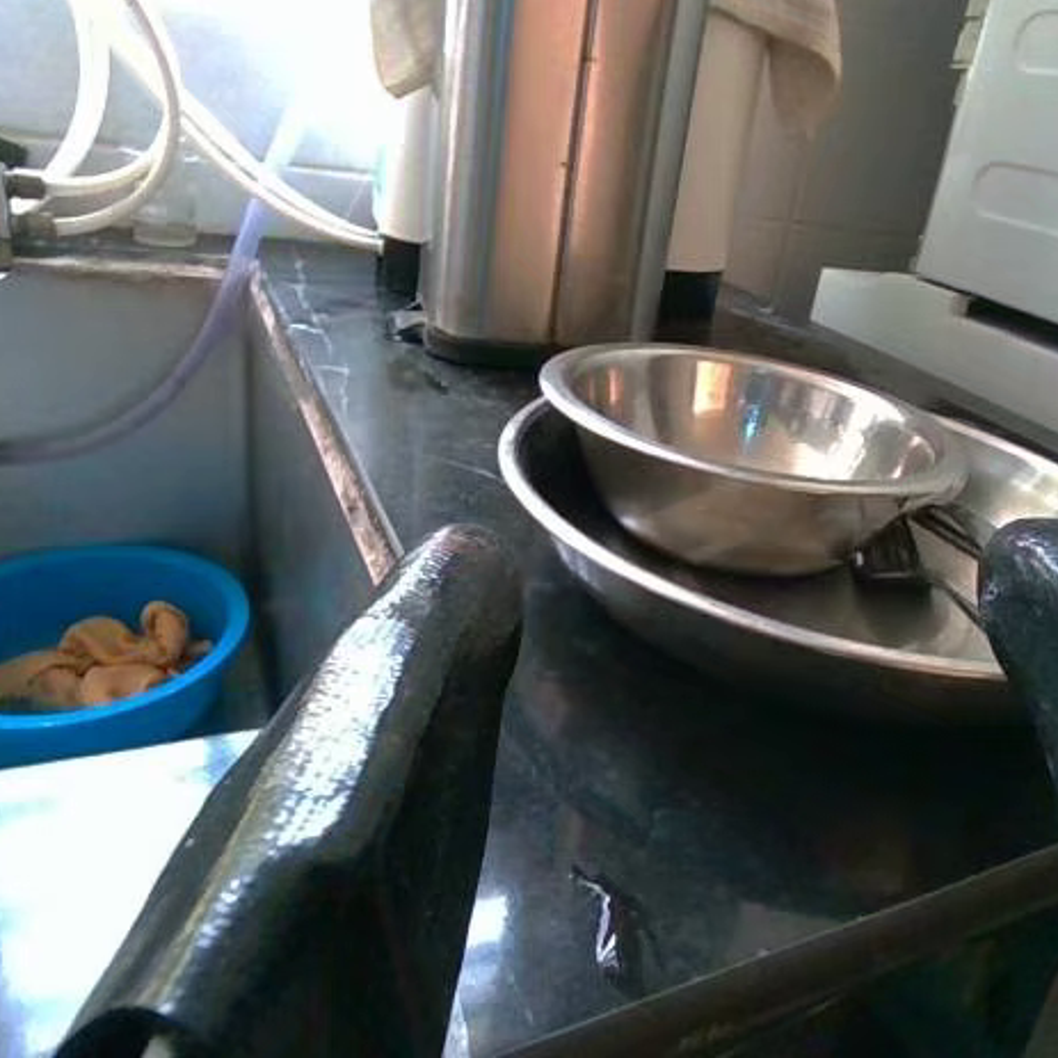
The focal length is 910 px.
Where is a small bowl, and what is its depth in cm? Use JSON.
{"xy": [814, 458], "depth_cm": 27.9}
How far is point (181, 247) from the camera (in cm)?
48.7
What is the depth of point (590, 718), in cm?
18.1
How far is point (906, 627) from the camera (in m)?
0.23
